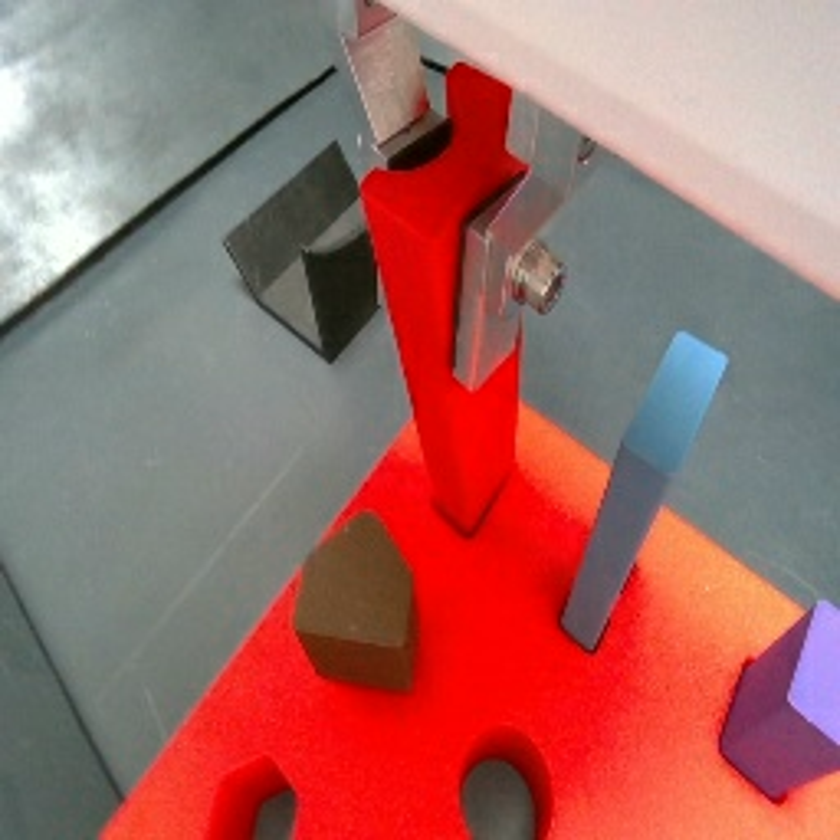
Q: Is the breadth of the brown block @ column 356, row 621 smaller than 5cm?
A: yes
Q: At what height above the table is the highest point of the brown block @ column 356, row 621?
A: 10.0cm
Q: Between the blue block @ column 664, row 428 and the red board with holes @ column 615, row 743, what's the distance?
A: 10.8cm
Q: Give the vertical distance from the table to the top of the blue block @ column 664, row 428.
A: 15.0cm
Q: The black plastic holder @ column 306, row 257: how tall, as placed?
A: 7.0cm
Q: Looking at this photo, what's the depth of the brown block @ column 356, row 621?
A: 17.4cm
